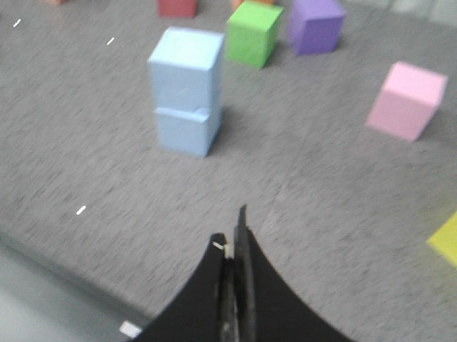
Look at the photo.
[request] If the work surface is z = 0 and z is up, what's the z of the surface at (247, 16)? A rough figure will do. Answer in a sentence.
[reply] It's 0.06 meters up.
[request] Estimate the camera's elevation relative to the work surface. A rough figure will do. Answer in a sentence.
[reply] It's 0.33 meters up.
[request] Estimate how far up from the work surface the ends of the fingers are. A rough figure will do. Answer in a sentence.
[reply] I'd estimate 0.22 meters.
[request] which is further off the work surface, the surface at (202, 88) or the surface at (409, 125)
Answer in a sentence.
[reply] The surface at (202, 88) is higher.
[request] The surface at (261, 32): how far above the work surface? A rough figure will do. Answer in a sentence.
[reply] Its height is 0.06 meters.
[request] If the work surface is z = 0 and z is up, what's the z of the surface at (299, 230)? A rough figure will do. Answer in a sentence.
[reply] It's 0.00 meters up.
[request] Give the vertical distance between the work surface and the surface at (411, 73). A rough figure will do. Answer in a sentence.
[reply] It's 0.06 meters up.
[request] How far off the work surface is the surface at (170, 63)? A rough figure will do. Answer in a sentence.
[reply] It's 0.12 meters up.
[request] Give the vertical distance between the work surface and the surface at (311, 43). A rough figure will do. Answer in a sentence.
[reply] It's 0.02 meters up.
